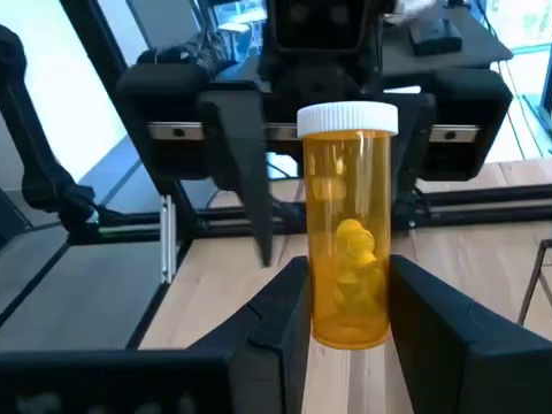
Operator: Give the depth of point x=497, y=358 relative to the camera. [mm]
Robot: About 48 mm from the camera.
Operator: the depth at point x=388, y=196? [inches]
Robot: 3.8 in.
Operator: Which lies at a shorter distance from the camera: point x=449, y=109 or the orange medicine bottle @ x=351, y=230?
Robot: The orange medicine bottle @ x=351, y=230 is nearer the lens.
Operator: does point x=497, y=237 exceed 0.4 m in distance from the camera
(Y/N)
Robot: Y
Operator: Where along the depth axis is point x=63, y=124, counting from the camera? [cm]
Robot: It's about 287.4 cm away.
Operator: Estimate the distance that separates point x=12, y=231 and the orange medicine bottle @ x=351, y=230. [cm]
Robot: About 287.3 cm.
